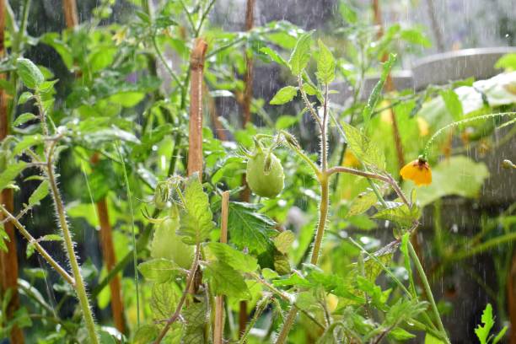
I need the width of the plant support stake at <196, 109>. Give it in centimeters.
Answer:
~1.3 centimeters
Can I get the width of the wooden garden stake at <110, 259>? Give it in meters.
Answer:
~0.017 meters
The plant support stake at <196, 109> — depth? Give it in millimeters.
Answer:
~1071 millimeters
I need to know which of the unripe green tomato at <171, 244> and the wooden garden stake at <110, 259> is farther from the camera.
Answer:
The wooden garden stake
